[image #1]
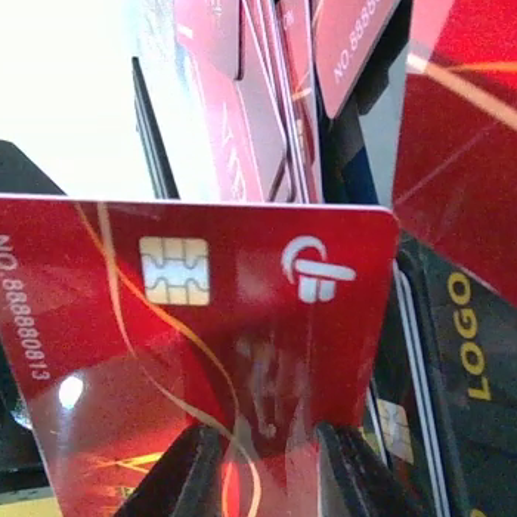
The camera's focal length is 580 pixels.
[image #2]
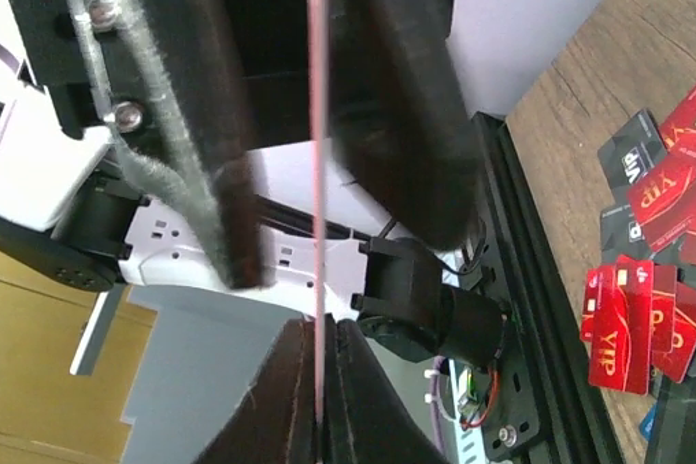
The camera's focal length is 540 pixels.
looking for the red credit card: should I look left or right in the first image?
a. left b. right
a.
